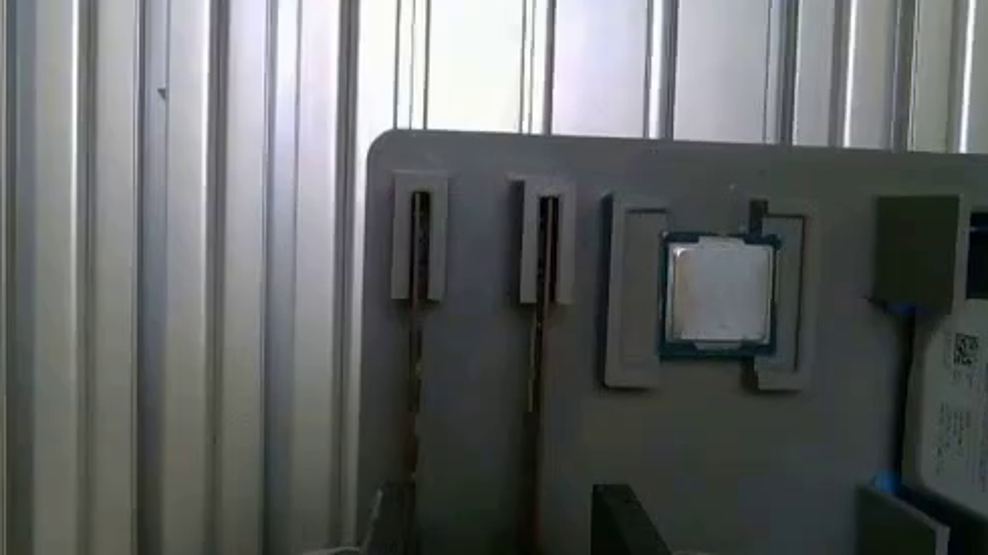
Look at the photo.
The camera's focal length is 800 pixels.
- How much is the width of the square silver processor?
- 3.3 centimetres.
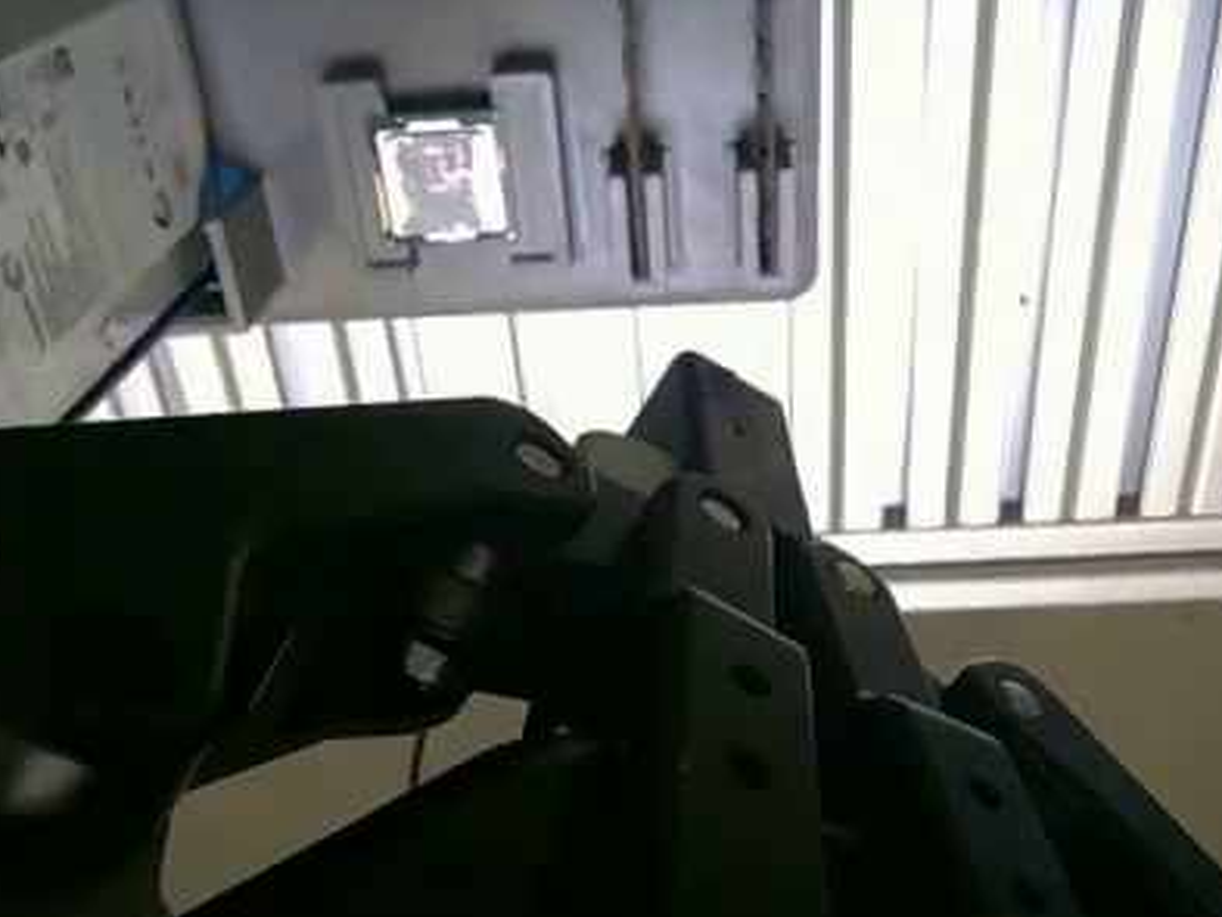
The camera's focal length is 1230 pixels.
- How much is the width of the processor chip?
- 3.5 centimetres.
